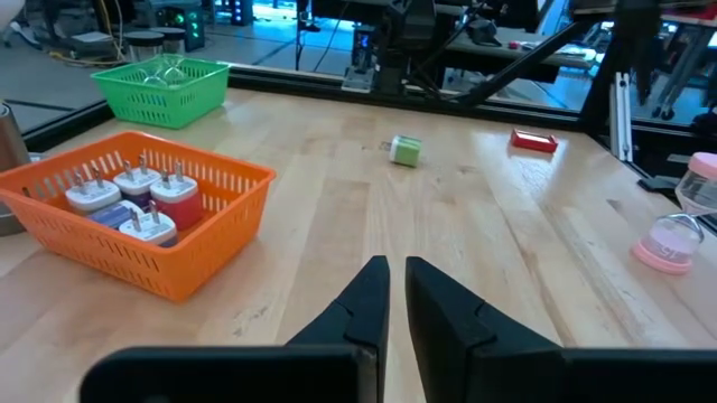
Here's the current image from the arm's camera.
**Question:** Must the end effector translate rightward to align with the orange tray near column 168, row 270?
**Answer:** no

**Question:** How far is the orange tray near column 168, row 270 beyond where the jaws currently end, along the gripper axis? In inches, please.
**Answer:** Approximately 3.4 in.

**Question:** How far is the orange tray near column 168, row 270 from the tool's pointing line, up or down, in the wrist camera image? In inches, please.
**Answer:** Estimate: 2.0 in down.

